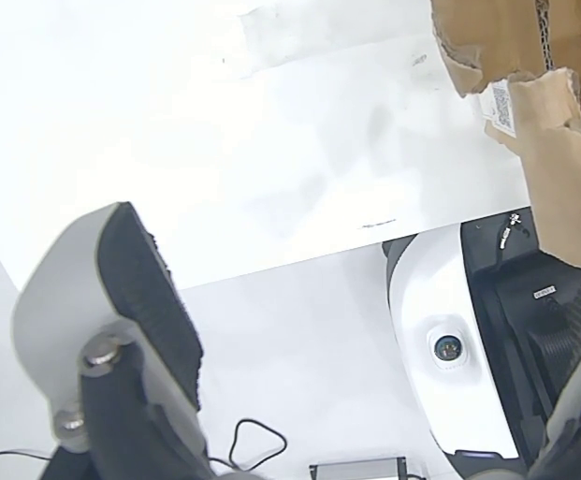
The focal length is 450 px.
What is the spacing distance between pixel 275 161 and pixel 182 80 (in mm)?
100

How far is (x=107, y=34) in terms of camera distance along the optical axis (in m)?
0.378

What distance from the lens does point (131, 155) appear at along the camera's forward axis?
1.368 ft

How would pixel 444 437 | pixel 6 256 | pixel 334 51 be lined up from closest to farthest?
1. pixel 334 51
2. pixel 6 256
3. pixel 444 437

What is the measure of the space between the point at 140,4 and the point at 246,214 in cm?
19.0

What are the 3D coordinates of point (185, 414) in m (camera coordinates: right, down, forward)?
(-0.020, 0.034, 0.093)

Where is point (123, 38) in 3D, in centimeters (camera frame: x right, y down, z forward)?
(-13.4, -16.3, 37.7)

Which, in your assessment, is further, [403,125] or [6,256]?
[6,256]

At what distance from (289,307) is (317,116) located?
33.54 inches

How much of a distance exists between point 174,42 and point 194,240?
17.5 centimetres

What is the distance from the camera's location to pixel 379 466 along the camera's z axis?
1.310 meters

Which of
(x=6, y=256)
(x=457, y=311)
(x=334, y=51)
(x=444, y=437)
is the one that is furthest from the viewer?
(x=444, y=437)

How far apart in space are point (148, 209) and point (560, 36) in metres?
0.386

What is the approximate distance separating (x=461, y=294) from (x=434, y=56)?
471mm

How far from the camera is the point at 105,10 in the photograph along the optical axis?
1.216 feet

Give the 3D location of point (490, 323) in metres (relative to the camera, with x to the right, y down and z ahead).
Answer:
(0.352, 0.150, 0.750)

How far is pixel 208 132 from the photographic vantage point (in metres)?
0.398

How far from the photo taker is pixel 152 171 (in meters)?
0.420

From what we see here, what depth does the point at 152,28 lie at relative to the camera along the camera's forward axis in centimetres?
37.0

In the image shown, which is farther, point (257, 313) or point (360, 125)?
point (257, 313)

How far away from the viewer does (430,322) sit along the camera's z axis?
2.419 feet

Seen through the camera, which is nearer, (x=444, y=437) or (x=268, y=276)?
(x=444, y=437)

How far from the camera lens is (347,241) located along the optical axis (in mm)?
419
